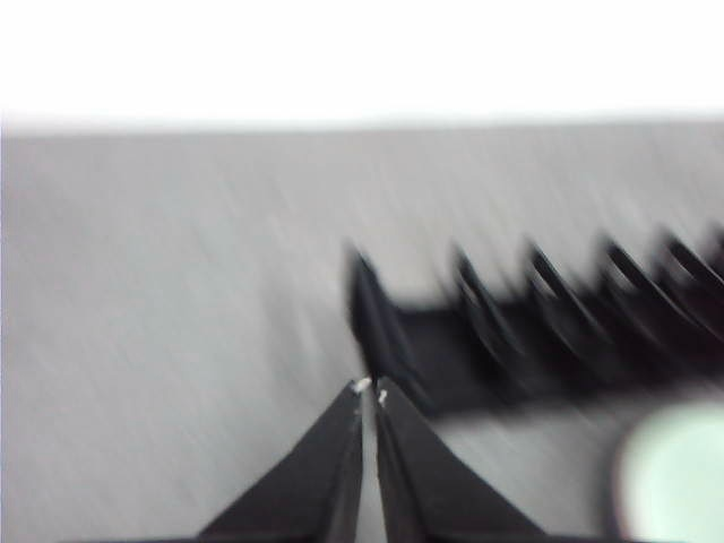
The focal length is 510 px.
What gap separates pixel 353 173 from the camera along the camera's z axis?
0.652m

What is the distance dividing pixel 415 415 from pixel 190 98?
0.698 m

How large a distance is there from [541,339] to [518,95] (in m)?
0.481

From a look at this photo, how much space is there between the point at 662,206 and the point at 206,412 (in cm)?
58.8

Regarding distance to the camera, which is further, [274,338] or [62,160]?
[62,160]

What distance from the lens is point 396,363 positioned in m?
0.324

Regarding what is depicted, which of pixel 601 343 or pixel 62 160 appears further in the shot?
pixel 62 160

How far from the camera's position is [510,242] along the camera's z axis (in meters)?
0.568

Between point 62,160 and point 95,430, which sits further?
point 62,160

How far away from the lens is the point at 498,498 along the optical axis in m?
0.075

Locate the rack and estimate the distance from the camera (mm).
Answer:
(533, 339), 440 mm

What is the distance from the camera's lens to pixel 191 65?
2.189 ft

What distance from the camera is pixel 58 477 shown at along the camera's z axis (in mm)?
327

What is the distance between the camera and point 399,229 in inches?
22.46

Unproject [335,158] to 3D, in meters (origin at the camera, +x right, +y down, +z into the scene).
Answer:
(-0.046, -0.149, 0.676)

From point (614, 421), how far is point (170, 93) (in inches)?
25.30

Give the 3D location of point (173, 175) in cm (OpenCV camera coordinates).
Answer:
(-23.4, -11.4, 61.2)

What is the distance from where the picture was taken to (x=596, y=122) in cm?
81.7
